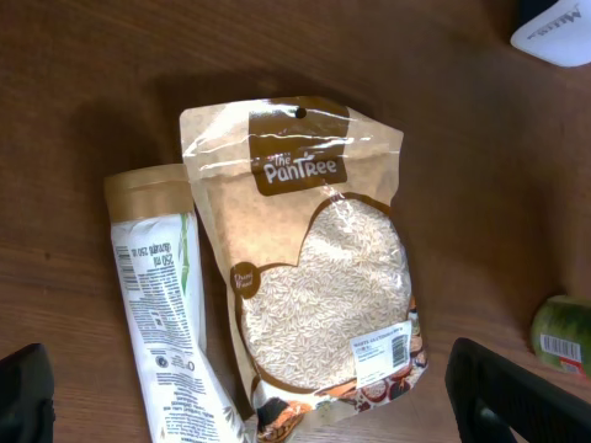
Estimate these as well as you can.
After turning the image a quarter turn counterclockwise, would the green-lidded jar sit above or below the PanTree rice pouch?
above
If the green-lidded jar should be pushed toward the PanTree rice pouch, do the fingers go on its right or left side in the camera image?
right
